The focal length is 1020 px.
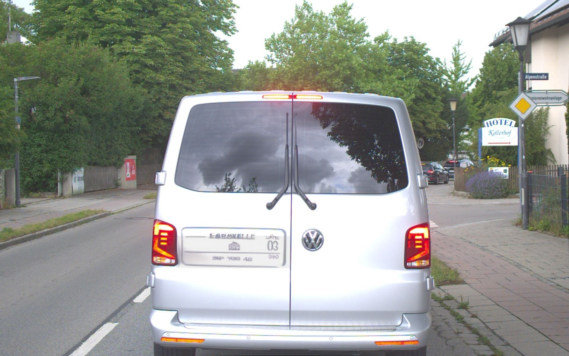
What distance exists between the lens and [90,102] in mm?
36371

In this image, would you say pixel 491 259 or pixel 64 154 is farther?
pixel 64 154

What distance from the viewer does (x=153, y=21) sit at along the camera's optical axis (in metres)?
49.4

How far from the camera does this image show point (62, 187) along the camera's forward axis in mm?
37382

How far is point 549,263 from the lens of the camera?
13.9 m

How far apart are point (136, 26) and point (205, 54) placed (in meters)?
4.57

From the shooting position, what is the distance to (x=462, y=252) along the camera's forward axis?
1582 centimetres

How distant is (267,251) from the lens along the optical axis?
6211 millimetres

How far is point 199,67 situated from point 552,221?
32.6 m

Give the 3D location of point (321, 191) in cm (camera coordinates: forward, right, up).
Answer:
(617, 24, -10)

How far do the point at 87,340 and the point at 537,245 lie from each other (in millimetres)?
10057

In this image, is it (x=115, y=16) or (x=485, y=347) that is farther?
(x=115, y=16)

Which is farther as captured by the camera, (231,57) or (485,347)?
(231,57)

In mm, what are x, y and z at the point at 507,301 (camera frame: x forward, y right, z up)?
(10769, 2380, -1343)

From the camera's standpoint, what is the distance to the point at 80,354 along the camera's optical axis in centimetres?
798

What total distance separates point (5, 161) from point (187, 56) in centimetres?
2488

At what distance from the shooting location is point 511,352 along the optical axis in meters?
8.04

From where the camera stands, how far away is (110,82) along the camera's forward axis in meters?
36.9

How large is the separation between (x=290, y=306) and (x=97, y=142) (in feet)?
113

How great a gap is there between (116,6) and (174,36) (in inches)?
123

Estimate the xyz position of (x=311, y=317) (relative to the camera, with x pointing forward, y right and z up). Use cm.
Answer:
(617, 18, -86)

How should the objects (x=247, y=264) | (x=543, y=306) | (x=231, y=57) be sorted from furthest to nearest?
1. (x=231, y=57)
2. (x=543, y=306)
3. (x=247, y=264)

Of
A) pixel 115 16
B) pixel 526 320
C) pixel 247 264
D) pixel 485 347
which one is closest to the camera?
pixel 247 264
